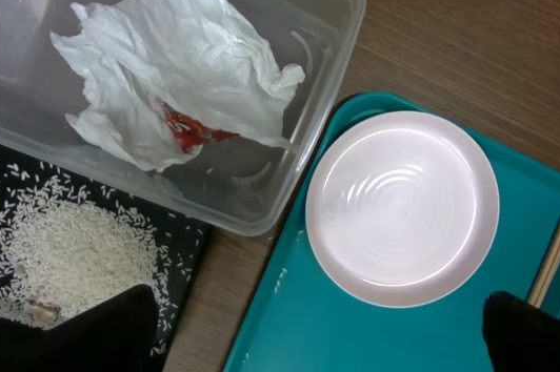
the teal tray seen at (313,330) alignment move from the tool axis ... left by 10 mm / down by 212 mm
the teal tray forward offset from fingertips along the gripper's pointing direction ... 173 mm
